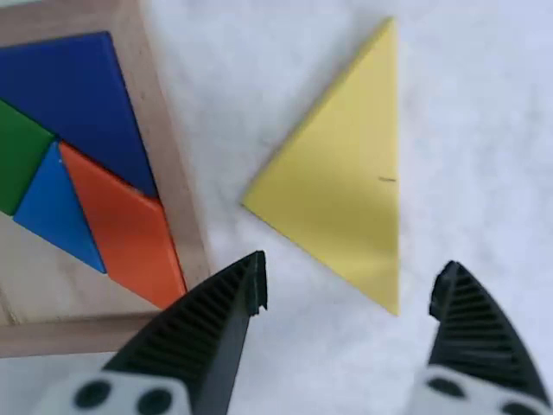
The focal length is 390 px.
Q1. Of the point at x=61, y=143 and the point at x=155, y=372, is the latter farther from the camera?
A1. no

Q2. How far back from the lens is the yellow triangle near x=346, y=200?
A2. about 0.122 m

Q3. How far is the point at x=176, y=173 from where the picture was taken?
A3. about 0.123 m

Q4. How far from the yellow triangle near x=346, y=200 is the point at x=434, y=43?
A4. about 0.049 m

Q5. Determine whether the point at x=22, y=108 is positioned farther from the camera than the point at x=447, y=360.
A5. yes

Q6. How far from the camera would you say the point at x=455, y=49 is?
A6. about 0.105 m

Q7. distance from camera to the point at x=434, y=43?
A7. about 0.105 m

